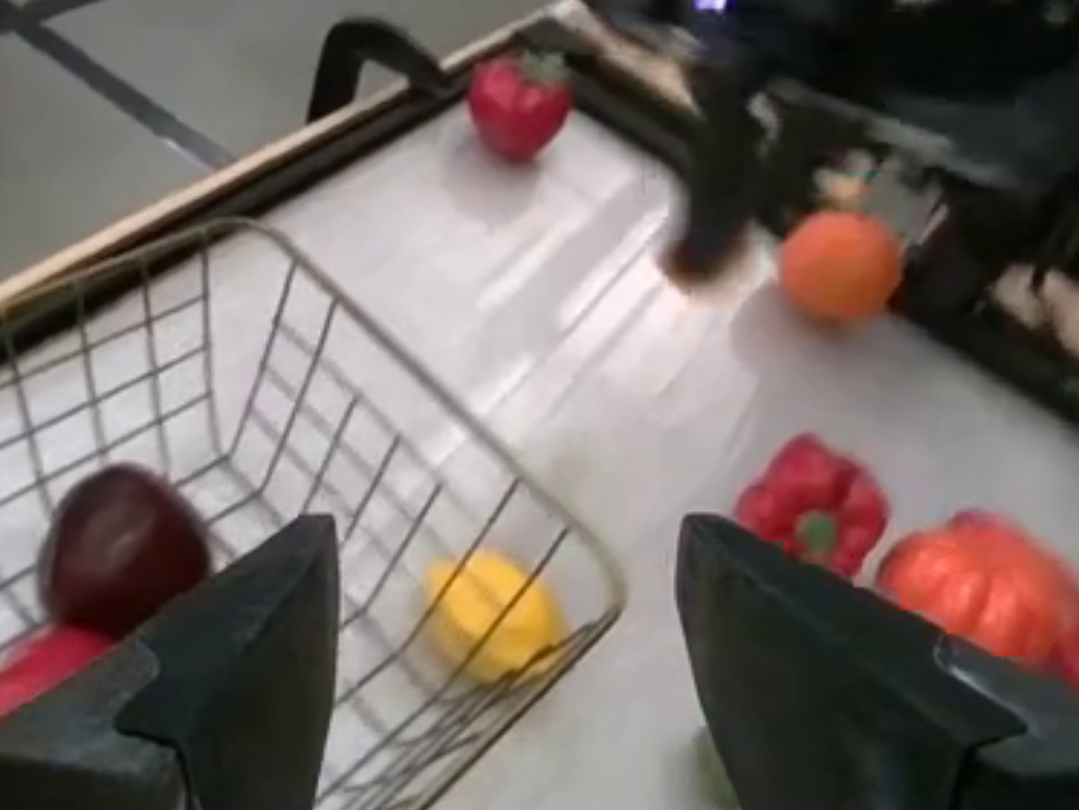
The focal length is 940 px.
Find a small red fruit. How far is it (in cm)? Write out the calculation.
Pixel: (516, 102)
Opposite edges: (511, 59), (532, 161)
Apparent span = √((532 − 511)² + (161 − 59)²) = 104 px
Real span ≈ 7.2 cm
Distance = focal length × real span ÷ apparent span = 940 × 7.2 ÷ 104 = 65.1 cm
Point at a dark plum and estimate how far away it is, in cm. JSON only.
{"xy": [128, 551], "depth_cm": 35.1}
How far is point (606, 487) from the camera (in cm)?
51.7
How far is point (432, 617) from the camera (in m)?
0.417
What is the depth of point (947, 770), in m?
0.059
